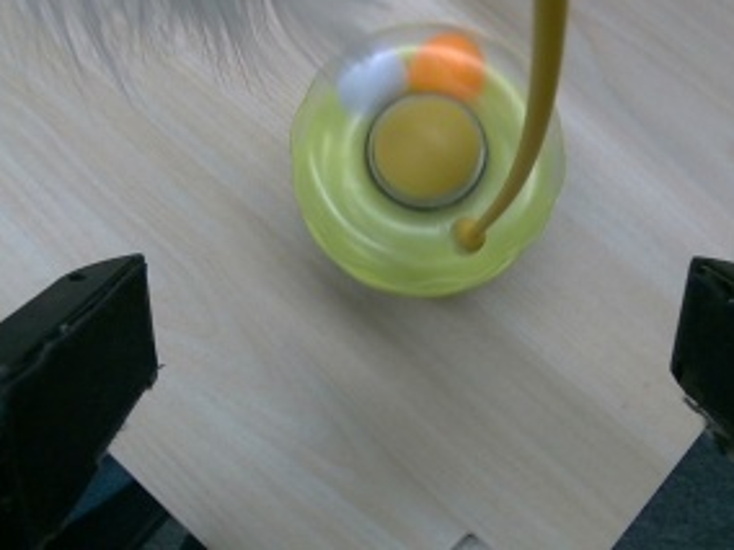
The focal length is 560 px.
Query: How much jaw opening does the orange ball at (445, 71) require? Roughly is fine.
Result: 2 centimeters
